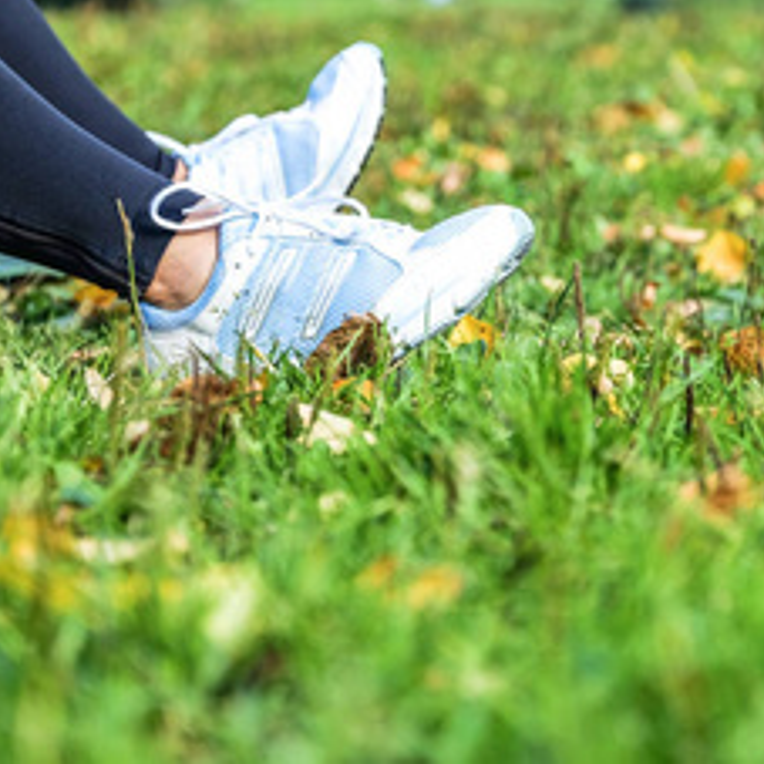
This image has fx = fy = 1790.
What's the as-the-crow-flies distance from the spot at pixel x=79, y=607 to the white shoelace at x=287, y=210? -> 36.9 cm
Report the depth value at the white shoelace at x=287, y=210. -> 110.5 cm
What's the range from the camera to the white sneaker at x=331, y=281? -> 108.6 cm
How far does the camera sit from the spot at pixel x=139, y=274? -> 105.9 cm
